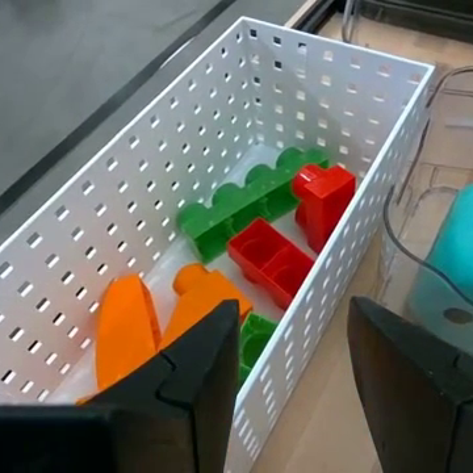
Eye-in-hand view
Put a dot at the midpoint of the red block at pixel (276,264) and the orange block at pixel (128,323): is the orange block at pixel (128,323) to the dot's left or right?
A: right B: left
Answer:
B
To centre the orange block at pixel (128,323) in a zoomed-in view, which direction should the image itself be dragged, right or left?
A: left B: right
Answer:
B
